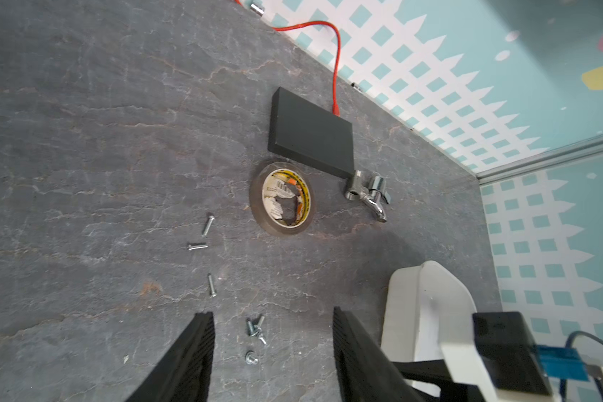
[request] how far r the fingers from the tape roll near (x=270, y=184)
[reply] 257 millimeters
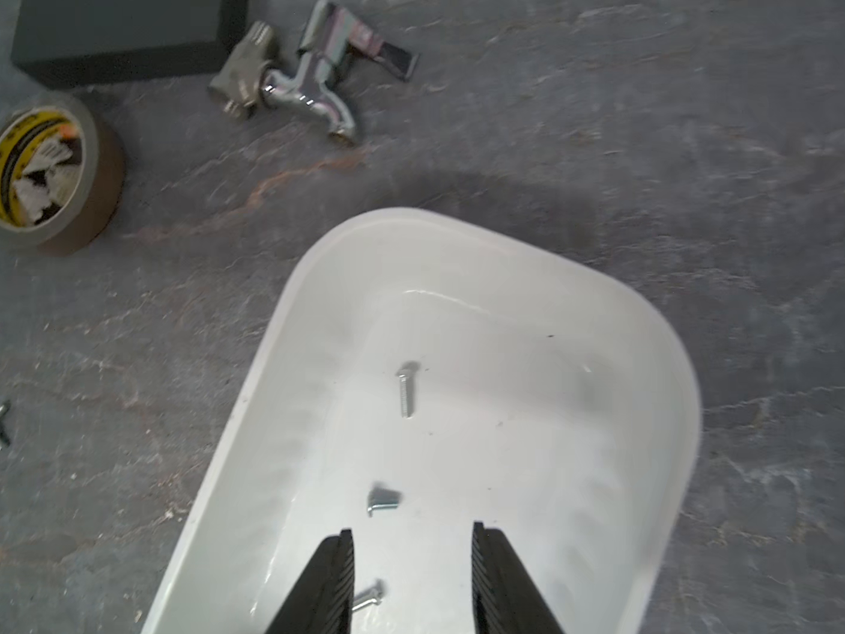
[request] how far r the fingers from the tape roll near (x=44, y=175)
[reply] 349 millimeters
